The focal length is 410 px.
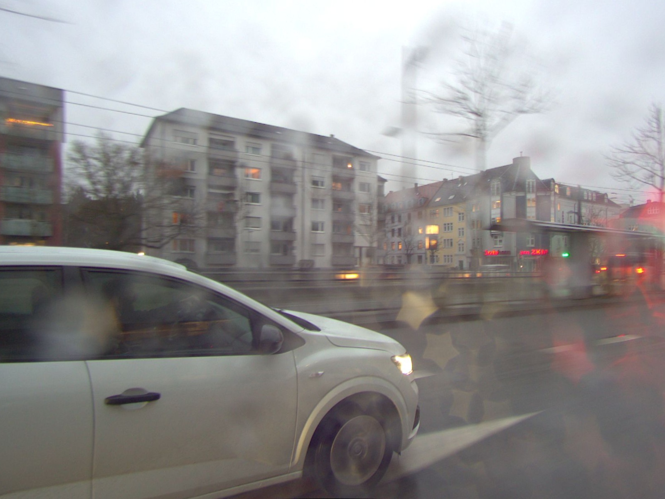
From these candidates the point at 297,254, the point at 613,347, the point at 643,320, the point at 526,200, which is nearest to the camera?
the point at 613,347

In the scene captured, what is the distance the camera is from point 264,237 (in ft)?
151

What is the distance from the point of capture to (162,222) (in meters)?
40.3

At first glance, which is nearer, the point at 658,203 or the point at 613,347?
the point at 613,347

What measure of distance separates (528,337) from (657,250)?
16.5 m

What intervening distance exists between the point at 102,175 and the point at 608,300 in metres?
30.4

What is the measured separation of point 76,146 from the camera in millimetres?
34534

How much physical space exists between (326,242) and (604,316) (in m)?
40.4

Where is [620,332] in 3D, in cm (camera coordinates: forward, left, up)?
(825, -584, -161)

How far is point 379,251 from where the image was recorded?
62917 mm

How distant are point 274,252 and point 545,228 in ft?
116

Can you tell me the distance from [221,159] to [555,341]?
42.2m

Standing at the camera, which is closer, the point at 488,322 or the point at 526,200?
the point at 488,322

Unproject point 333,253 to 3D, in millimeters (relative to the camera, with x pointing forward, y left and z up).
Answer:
(50155, -87, -409)

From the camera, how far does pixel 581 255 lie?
572 inches

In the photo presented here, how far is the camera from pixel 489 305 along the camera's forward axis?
11.0m

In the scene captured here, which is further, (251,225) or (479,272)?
(251,225)

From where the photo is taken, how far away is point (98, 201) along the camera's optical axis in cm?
3123

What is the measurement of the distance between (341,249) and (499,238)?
35.7 meters

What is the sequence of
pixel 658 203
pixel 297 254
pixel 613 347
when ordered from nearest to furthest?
1. pixel 613 347
2. pixel 658 203
3. pixel 297 254

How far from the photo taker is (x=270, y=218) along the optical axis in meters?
47.8

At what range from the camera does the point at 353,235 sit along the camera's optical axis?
52311 mm

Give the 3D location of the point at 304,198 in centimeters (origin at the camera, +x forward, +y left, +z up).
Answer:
(4872, 337, 589)
